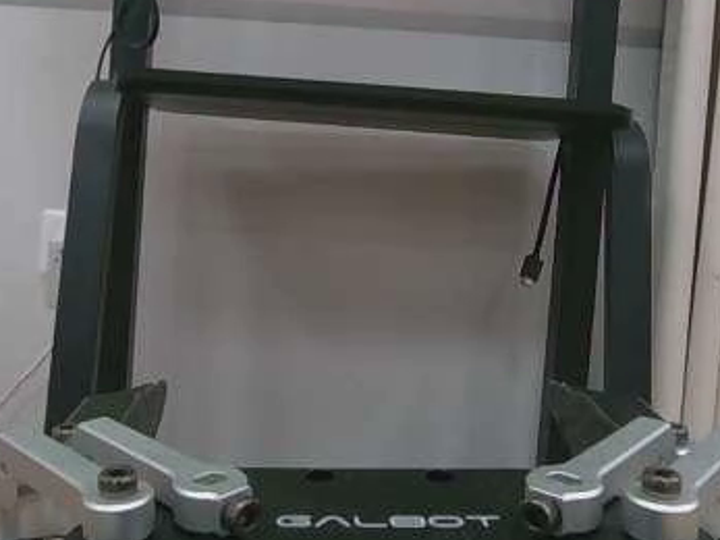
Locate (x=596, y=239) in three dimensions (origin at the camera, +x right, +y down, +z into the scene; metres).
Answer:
(0.263, -0.035, 0.923)

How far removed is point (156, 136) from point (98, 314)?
1.112 feet

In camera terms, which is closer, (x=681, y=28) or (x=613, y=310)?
(x=613, y=310)

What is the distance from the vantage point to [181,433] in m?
1.059

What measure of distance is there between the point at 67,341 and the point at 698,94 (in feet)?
2.337

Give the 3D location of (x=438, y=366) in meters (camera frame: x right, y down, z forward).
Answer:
(0.100, 0.123, 1.066)

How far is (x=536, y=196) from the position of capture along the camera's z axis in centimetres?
104.5

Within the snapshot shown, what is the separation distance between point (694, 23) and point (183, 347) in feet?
2.360

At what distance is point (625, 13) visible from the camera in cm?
102.3

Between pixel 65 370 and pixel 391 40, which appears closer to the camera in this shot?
pixel 65 370

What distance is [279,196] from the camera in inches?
40.56

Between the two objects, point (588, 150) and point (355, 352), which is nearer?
point (588, 150)

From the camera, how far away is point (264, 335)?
41.38 inches

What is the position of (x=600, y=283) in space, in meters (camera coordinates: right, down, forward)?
(0.273, 0.014, 0.945)

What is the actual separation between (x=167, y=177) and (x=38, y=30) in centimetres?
24.8

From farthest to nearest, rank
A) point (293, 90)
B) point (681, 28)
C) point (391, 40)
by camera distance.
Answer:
point (391, 40)
point (681, 28)
point (293, 90)

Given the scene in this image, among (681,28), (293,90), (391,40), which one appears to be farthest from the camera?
(391,40)

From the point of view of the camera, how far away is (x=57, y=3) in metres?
0.988

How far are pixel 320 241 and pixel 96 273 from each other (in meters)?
0.353

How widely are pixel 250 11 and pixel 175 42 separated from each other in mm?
102

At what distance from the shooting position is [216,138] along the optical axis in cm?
101.8

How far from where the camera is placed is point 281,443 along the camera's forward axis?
1.068 meters

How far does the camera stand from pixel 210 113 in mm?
885
